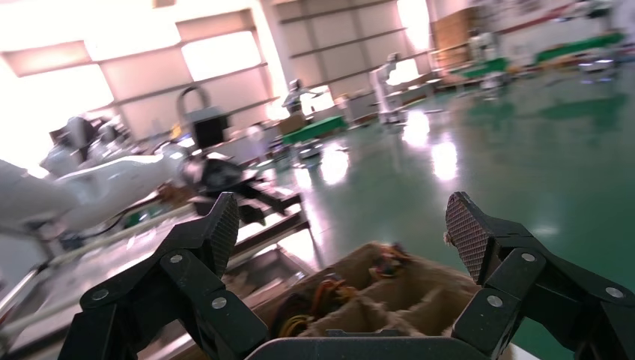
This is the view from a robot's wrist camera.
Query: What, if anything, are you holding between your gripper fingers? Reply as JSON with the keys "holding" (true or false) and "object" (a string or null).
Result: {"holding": false, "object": null}
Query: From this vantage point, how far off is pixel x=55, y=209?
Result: about 53.9 cm
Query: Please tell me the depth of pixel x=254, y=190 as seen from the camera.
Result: about 43.8 cm
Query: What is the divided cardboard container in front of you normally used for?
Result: Storing and separating items
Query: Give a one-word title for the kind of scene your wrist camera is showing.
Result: Workshop
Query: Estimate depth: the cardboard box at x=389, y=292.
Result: about 52.8 cm
